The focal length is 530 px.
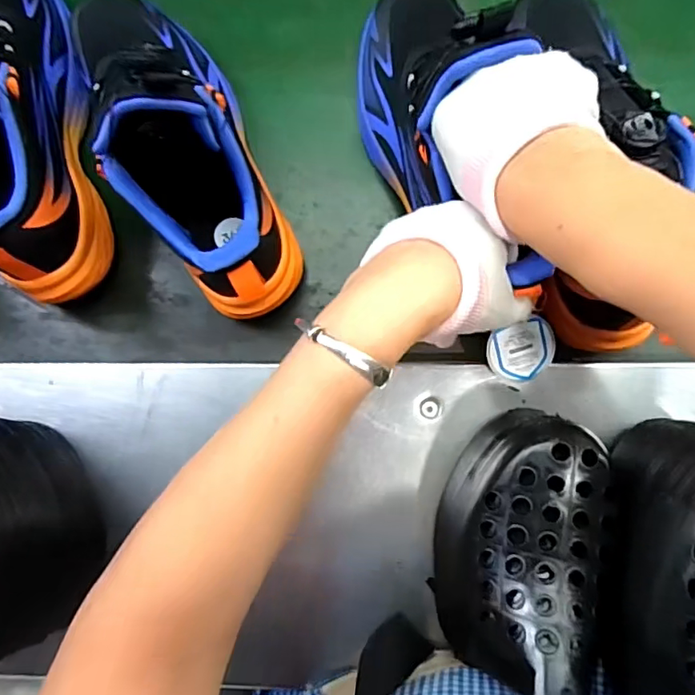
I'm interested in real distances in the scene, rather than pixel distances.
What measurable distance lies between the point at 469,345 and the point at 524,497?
153mm

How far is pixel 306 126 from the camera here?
44.1 cm

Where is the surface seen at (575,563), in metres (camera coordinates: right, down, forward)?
(0.122, 0.116, 0.276)

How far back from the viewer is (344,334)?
252mm

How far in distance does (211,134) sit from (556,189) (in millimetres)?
206

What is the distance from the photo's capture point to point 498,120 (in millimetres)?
272

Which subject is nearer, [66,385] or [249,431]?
[249,431]

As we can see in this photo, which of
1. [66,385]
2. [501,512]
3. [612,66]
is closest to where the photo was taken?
[501,512]

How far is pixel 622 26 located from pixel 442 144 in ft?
0.820

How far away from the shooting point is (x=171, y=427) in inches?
15.94

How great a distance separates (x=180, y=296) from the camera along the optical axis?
433 mm

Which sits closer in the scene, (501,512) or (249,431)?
(249,431)

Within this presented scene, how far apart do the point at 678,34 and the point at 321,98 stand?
28.1 centimetres

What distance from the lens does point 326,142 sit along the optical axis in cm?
44.2

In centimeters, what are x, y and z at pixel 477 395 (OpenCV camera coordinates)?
(9.4, 3.6, 38.1)

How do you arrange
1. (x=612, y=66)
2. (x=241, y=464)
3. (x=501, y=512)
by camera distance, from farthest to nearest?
(x=612, y=66), (x=501, y=512), (x=241, y=464)

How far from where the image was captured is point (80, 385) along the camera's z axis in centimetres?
40.9

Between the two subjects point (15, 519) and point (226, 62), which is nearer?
point (15, 519)

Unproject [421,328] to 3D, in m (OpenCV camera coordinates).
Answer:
(0.036, -0.008, 0.258)

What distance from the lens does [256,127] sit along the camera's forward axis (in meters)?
0.436

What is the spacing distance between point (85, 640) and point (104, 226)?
304 millimetres

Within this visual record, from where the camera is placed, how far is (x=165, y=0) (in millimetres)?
445

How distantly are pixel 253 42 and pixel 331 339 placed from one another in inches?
12.14
